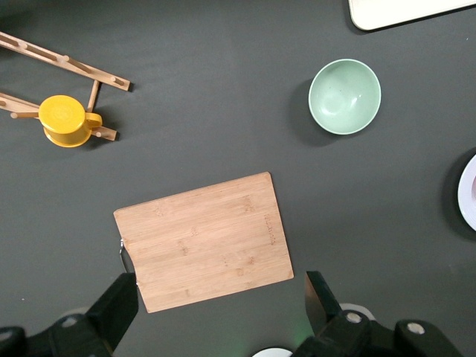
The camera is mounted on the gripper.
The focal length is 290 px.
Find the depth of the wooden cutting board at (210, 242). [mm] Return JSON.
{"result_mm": 606}
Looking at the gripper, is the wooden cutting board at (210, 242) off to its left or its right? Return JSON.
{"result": "left"}
